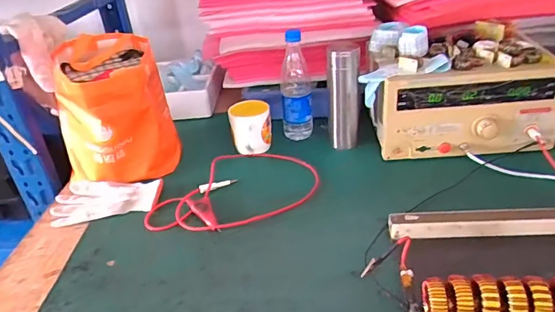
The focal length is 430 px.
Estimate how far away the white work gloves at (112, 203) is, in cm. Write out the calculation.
Opposite edges: (50, 208), (161, 188)
Actual span ~ 20.4 cm
Span in pixels = sqrt((161 - 50)**2 + (208 - 188)**2) = 113 px
Distance = focal length * actual span / span in pixels = 430 * 20.4 / 113 = 77.6 cm
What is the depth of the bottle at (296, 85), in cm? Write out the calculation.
Opposite edges: (294, 28), (297, 141)
Actual span ~ 23.4 cm
Span in pixels = sqrt((297 - 294)**2 + (141 - 28)**2) = 113 px
Distance = focal length * actual span / span in pixels = 430 * 23.4 / 113 = 89.0 cm
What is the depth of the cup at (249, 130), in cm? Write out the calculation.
Opposite edges: (249, 100), (249, 154)
Actual span ~ 11.1 cm
Span in pixels = 154 - 100 = 54 px
Distance = focal length * actual span / span in pixels = 430 * 11.1 / 54 = 88.4 cm
